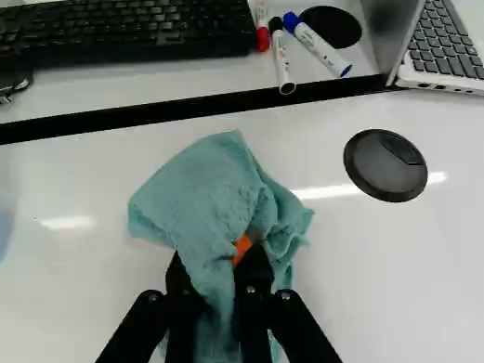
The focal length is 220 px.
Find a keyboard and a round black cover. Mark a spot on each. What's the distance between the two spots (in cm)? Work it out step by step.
Keyboard: at (97, 31), depth ≈ 26.8 cm
Round black cover: at (385, 167), depth ≈ 23.8 cm
Gap in the image plane ≈ 37.2 cm
Depth gap = 26.8 − 23.8 = 3.0 cm
Straight-line distance = √(gap in the image plane² + depth gap²) = √(37.2² + 3.0²) = 37.3 cm
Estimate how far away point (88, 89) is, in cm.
27.4
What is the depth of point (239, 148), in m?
0.149
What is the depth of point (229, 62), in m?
0.288
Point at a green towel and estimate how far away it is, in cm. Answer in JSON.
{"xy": [208, 202], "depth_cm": 12.1}
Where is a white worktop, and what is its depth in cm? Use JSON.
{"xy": [69, 342], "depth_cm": 18.5}
